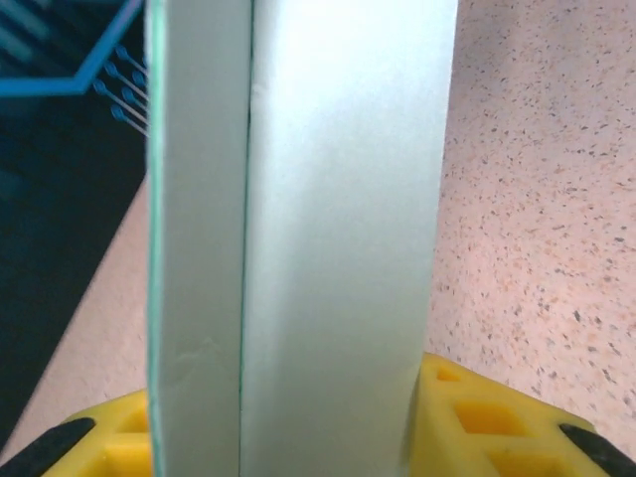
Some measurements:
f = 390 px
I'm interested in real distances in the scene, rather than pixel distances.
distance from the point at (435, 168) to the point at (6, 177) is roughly 61.1 centimetres
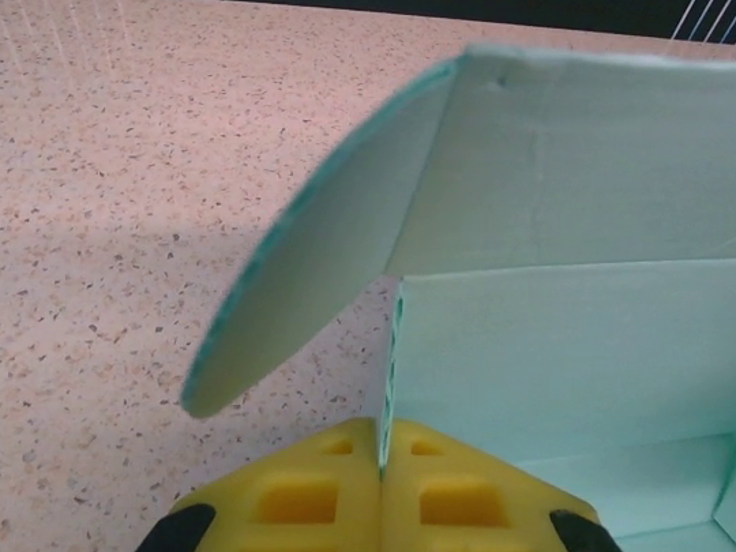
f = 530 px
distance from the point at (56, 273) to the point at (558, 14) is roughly 45.5 centimetres
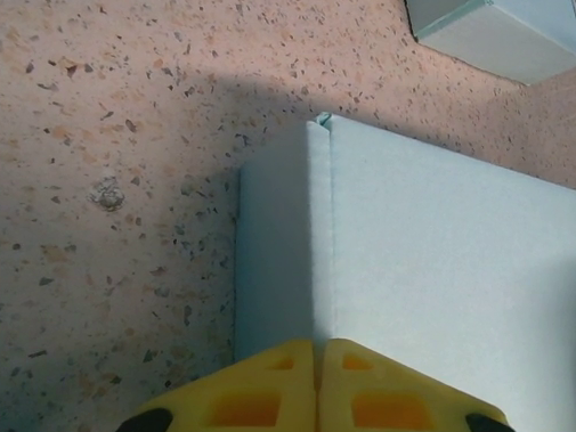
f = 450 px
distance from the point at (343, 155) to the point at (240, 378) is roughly 5.7 centimetres
